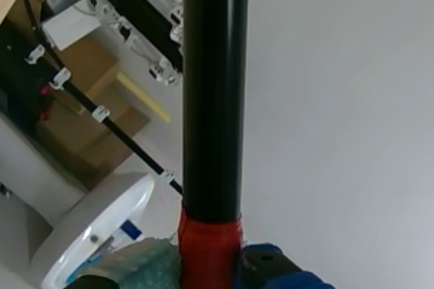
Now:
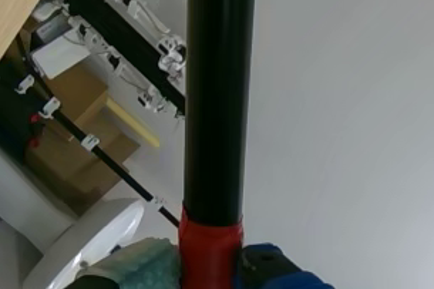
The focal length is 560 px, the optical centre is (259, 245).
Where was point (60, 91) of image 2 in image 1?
[71, 62]
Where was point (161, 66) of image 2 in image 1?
[173, 36]
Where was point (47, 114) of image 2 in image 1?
[58, 85]
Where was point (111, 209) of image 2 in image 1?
[122, 183]
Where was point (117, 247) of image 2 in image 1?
[126, 223]
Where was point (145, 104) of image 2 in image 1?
[156, 77]
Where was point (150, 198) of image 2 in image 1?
[160, 171]
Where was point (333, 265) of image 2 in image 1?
[344, 242]
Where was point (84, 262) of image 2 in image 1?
[94, 236]
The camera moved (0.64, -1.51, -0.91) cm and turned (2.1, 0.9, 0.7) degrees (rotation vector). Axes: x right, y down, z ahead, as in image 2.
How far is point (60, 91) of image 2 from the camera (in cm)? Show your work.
Match in image 1: (71, 62)
Lens distortion: small
Corrected for the turn = (71, 62) rotated by (-2.1, -0.9, -0.7) degrees = (61, 86)
Shift in y = 86 - 91 = -5 px, too small to triangulate
Estimated depth ~ 202.6 cm
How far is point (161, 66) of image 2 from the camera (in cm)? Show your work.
Match in image 1: (173, 36)
Lens distortion: small
Corrected for the turn = (173, 36) rotated by (-2.1, -0.9, -0.7) degrees = (163, 60)
Shift in y = 60 - 66 = -6 px, too small to triangulate
Estimated depth ~ 161.6 cm
